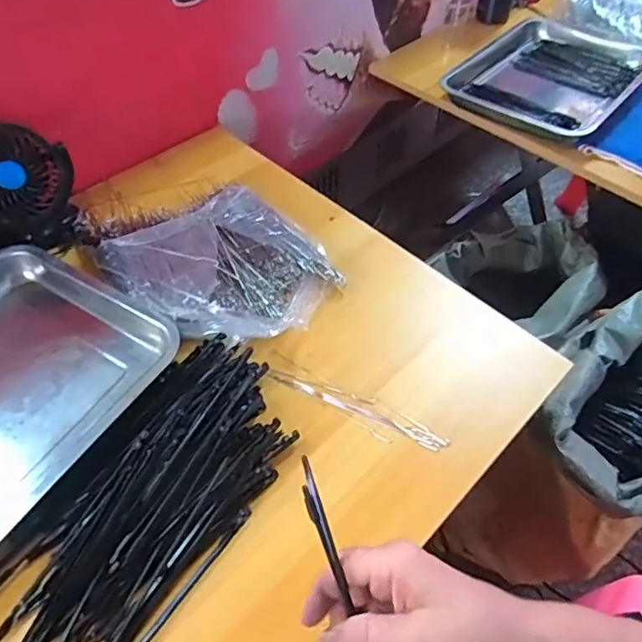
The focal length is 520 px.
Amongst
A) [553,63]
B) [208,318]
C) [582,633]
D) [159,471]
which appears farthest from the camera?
[553,63]

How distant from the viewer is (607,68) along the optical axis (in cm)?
91.6

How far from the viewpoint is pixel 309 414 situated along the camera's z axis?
491 millimetres

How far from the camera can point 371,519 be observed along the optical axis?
0.455 meters

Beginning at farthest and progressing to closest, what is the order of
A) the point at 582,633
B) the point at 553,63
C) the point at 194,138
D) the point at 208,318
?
the point at 553,63 > the point at 194,138 > the point at 208,318 > the point at 582,633

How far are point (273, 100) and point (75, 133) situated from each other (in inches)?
12.31

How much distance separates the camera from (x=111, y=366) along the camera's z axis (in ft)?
1.723

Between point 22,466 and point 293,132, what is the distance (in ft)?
2.242

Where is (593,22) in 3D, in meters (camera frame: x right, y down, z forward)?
(0.526, -0.576, 0.973)

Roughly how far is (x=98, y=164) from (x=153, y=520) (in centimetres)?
48.4

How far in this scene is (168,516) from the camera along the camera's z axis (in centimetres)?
42.0

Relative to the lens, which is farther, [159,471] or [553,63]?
[553,63]

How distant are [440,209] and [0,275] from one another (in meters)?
1.147

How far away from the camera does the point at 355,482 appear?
46.1cm

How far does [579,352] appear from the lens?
629 millimetres

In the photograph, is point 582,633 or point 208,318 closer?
point 582,633

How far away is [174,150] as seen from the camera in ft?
2.472

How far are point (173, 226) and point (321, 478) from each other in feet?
1.059

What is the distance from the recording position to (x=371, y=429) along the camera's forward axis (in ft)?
1.581

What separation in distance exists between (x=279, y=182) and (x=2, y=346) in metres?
0.366

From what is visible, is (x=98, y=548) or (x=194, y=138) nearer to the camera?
(x=98, y=548)

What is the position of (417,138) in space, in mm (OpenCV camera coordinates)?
(259, -492, 1384)

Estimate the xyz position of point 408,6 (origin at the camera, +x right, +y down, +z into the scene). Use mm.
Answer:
(161, -579, 941)
